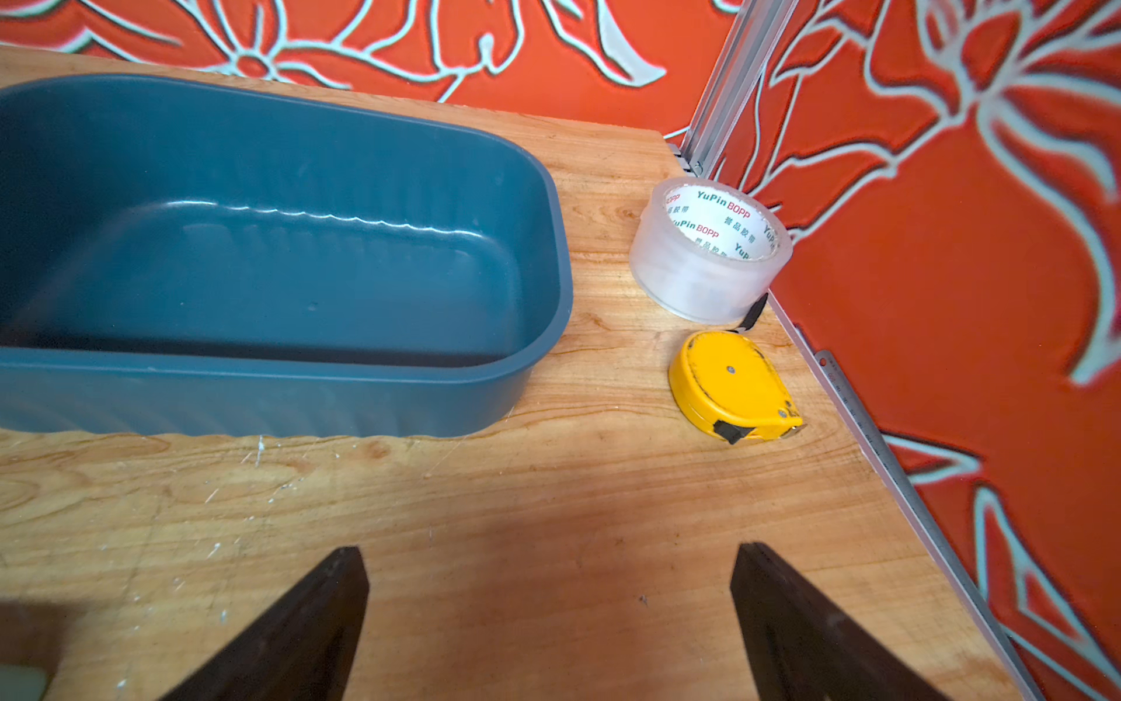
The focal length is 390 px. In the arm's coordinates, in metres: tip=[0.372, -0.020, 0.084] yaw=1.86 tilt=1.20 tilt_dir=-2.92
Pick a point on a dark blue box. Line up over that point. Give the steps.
Dark blue box: pixel (273, 262)
Spot straight below the gripper: (515, 618)
Error right in the image ≈ -0.147 m
Error up in the image ≈ 0.149 m
Image right, in the arm's axes = (cos(yaw), sin(yaw)) = (cos(1.86), sin(1.86)) = (-0.285, 0.958)
Image up, in the arm's axes = (-sin(yaw), cos(yaw)) = (-0.958, -0.285)
Move = error right × image right + error up × image up = -0.147 × (-0.285, 0.958) + 0.149 × (-0.958, -0.285) = (-0.101, -0.183) m
Target = tip + move = (0.372, -0.020) + (-0.101, -0.183) = (0.271, -0.203) m
Length of the move = √((-0.101)² + (-0.183)²) = 0.209 m
Lined up to begin with (within 0.02 m)? 0.209 ≥ 0.02, so no
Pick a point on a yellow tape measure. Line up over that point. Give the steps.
Yellow tape measure: pixel (732, 386)
Spot straight below the gripper: (515, 618)
Error right in the image ≈ 0.107 m
Error up in the image ≈ 0.097 m
Image right, in the arm's axes = (cos(yaw), sin(yaw)) = (cos(1.86), sin(1.86)) = (-0.285, 0.958)
Image up, in the arm's axes = (-sin(yaw), cos(yaw)) = (-0.958, -0.285)
Move = error right × image right + error up × image up = 0.107 × (-0.285, 0.958) + 0.097 × (-0.958, -0.285) = (-0.123, 0.075) m
Target = tip + move = (0.372, -0.020) + (-0.123, 0.075) = (0.249, 0.055) m
Length of the move = √((-0.123)² + 0.075²) = 0.144 m
Lined up to begin with (within 0.02 m)? 0.144 ≥ 0.02, so no
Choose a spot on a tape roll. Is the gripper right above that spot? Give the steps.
Tape roll: pixel (710, 254)
Spot straight below the gripper: (515, 618)
Error right in the image ≈ 0.101 m
Error up in the image ≈ 0.168 m
Image right, in the arm's axes = (cos(yaw), sin(yaw)) = (cos(1.86), sin(1.86)) = (-0.285, 0.958)
Image up, in the arm's axes = (-sin(yaw), cos(yaw)) = (-0.958, -0.285)
Move = error right × image right + error up × image up = 0.101 × (-0.285, 0.958) + 0.168 × (-0.958, -0.285) = (-0.190, 0.049) m
Target = tip + move = (0.372, -0.020) + (-0.190, 0.049) = (0.182, 0.029) m
Length of the move = √((-0.190)² + 0.049²) = 0.196 m
Lined up (within 0.02 m)? 0.196 ≥ 0.02, so no
